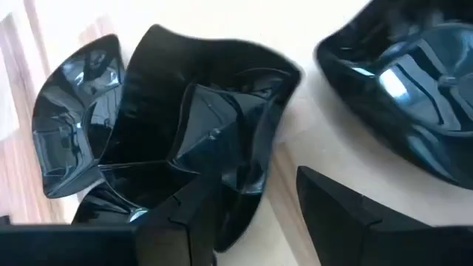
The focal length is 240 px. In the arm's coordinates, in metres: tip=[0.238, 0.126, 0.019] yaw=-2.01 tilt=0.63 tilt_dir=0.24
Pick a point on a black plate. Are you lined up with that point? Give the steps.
Black plate: at (205, 89)
Where the gripper would land, going straight down: (259, 174)
Gap right in the picture ≈ -0.033 m
Gap up in the picture ≈ 0.045 m
Picture right, in the arm's axes = (cos(yaw), sin(yaw)) = (cos(-2.01), sin(-2.01)) = (-0.425, -0.905)
Picture up, in the arm's axes = (-sin(yaw), cos(yaw)) = (0.905, -0.425)
Move = gap right × picture right + gap up × picture up = -0.033 × (-0.425, -0.905) + 0.045 × (0.905, -0.425) = (0.055, 0.011) m
Target = tip + move = (0.238, 0.126) + (0.055, 0.011) = (0.293, 0.137) m
Distance to move = √(0.055² + 0.011²) = 0.056 m
Lined up (within 0.02 m)? 0.056 ≥ 0.02, so no
